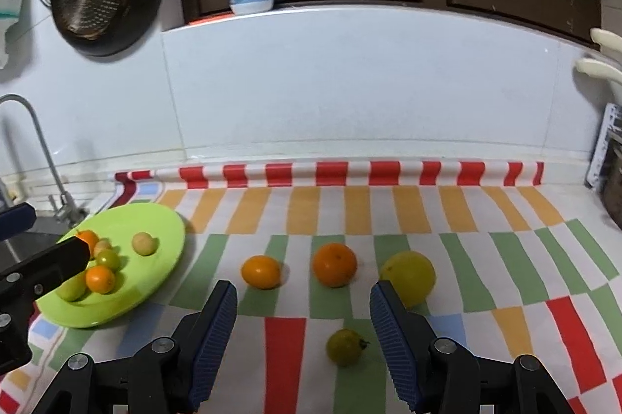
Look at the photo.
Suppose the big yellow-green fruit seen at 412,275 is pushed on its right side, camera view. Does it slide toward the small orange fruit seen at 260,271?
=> yes
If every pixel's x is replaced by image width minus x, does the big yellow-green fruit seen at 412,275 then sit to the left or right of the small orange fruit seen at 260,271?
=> left
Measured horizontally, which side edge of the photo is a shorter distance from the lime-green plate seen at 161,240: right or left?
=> left
